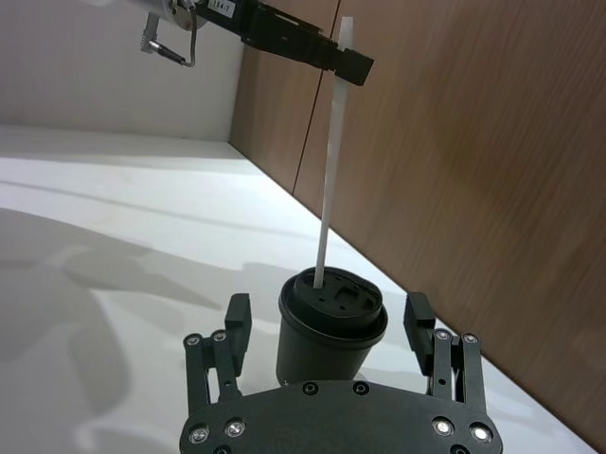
the cup at (x=331, y=326) camera depth ... 27 cm
d(the cup at (x=331, y=326), point (x=22, y=243)) ... 39 cm
farther item, point (x=175, y=394) vs point (x=581, y=189) ... Point (x=581, y=189)
3D distance between point (x=137, y=394) and point (x=175, y=394) ... 3 cm
point (x=241, y=96) camera depth ... 95 cm
point (x=581, y=189) to point (x=241, y=96) straight line ... 79 cm
camera proximity point (x=137, y=394) vs point (x=33, y=145) ... Point (x=137, y=394)
point (x=396, y=24) z-depth ... 52 cm
